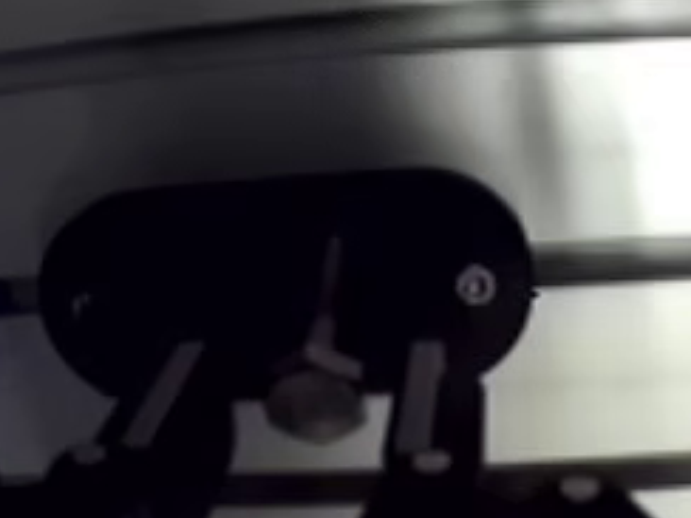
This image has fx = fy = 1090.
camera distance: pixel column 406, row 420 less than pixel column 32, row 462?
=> Yes
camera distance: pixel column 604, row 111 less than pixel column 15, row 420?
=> Yes
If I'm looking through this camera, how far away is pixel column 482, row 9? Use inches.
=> 8
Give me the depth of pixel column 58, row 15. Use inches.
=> 9
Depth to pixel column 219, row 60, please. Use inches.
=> 9
